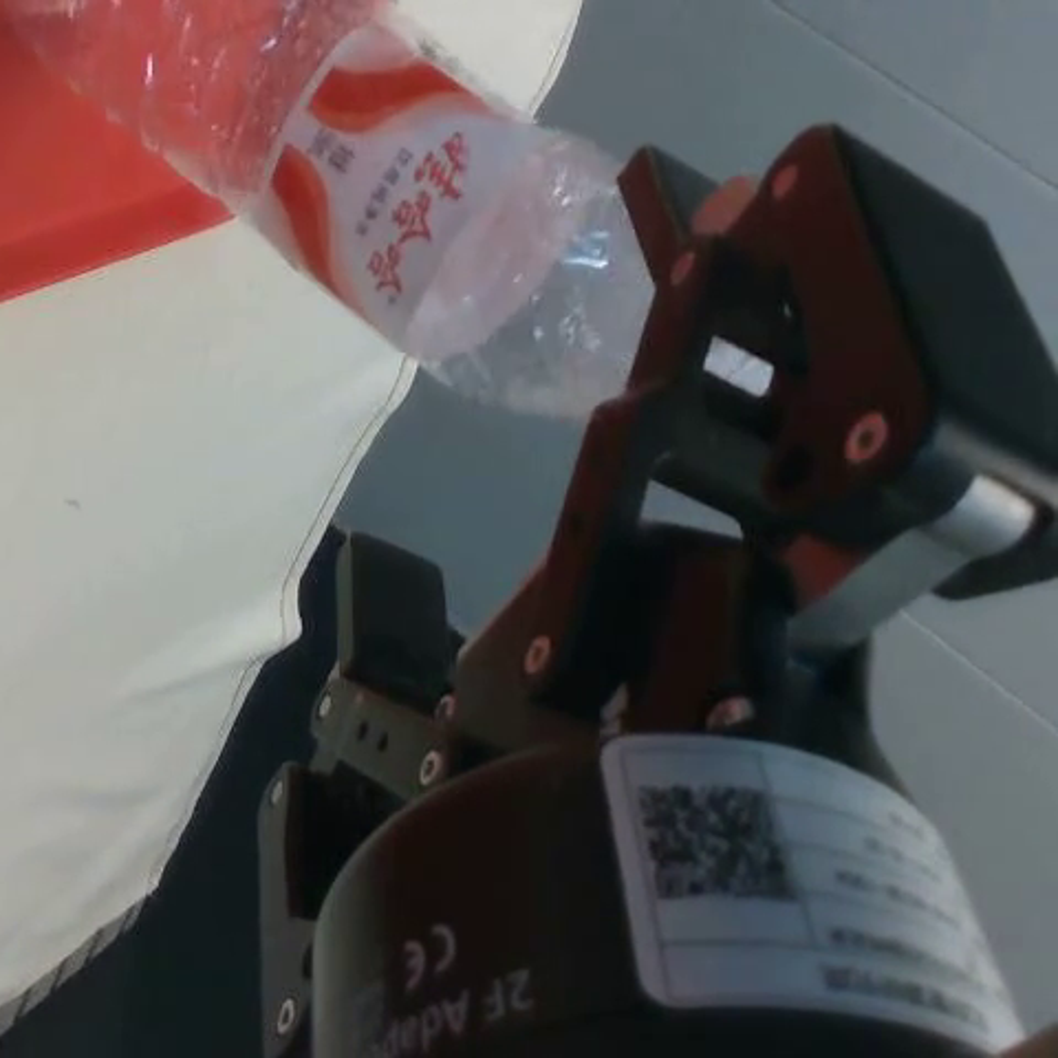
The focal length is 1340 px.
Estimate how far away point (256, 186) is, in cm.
30.6
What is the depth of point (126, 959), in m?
1.23
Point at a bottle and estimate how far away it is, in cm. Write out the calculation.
Pixel: (468, 225)
Edges: (274, 243), (432, 44)
Apparent span = √((432 − 274)² + (243 − 44)²) = 254 px
Real span ≈ 5.5 cm
Depth = focal length × real span / apparent span = 1340 × 5.5 / 254 = 29.0 cm
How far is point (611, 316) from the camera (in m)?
0.28
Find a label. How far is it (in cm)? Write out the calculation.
Pixel: (389, 155)
Edges: (311, 275), (451, 75)
Apparent span = √((451 − 311)² + (275 − 75)²) = 244 px
Real span ≈ 5.3 cm
Depth = focal length × real span / apparent span = 1340 × 5.3 / 244 = 29.1 cm
